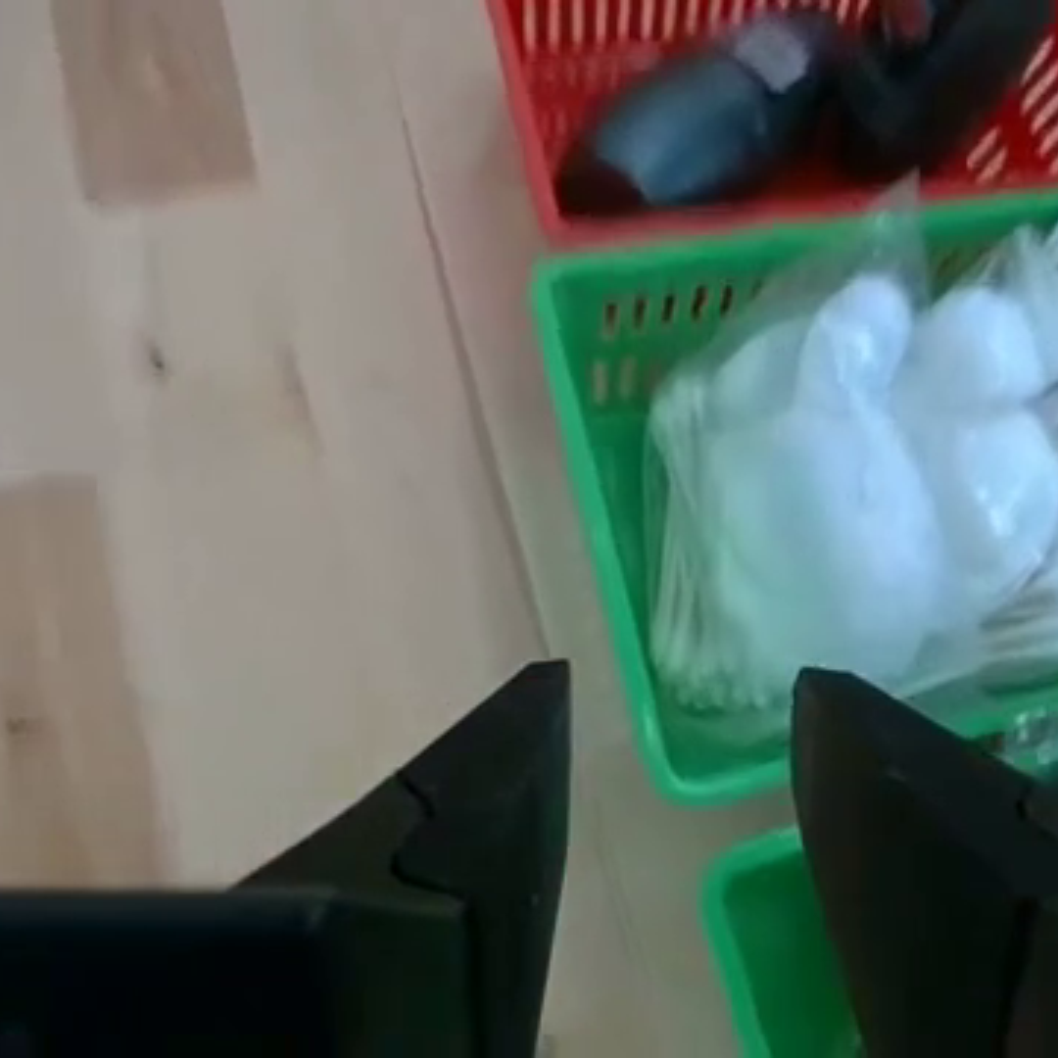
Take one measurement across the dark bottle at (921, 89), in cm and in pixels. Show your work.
Actual size ≈ 4.4 cm
Edge pixels: (839, 89), (1009, 89)
Size in pixels = 1009 − 839 = 170 px
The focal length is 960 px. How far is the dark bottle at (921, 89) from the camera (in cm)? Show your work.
Distance from the camera = focal length × actual size / size in pixels = 960 × 4.4 / 170 = 24.8 cm
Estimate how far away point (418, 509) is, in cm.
23.8
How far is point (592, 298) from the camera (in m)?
0.20
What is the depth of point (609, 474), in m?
0.24
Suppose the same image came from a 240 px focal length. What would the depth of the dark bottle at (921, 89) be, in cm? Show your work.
Distance from the camera = focal length × actual size / size in pixels = 240 × 4.4 / 170 = 6.2 cm
